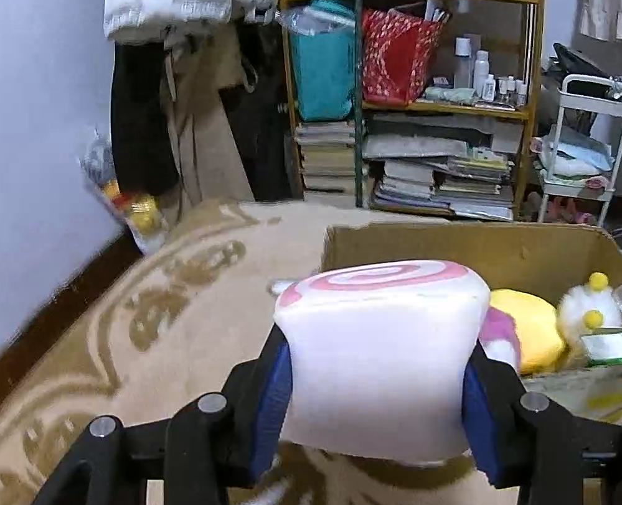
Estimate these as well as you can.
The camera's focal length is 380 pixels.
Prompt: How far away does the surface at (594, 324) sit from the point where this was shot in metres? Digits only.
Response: 0.22

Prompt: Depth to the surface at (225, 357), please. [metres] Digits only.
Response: 0.34

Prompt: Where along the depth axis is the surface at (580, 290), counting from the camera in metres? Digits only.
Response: 0.25

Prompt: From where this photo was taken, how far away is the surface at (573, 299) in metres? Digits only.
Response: 0.26

